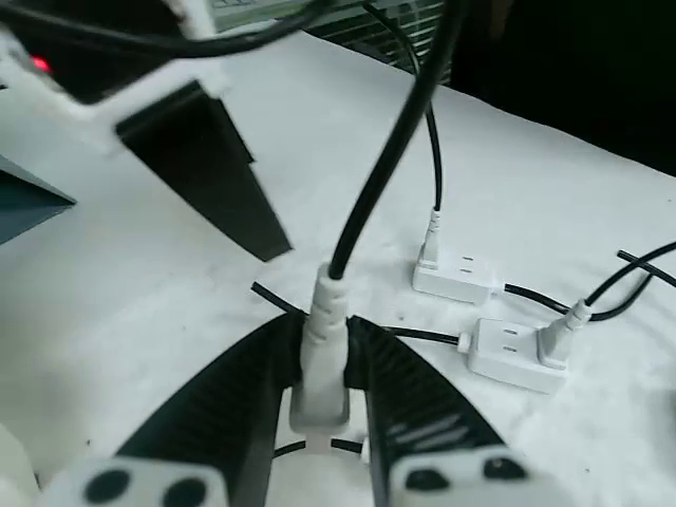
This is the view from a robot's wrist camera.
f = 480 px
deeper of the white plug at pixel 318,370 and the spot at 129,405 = spot at 129,405
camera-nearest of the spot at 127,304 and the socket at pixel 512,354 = socket at pixel 512,354
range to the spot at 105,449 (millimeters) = 232
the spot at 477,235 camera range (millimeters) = 363
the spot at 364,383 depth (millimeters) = 116
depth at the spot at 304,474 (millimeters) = 224
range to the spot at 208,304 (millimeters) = 307
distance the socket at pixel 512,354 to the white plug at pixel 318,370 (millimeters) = 173
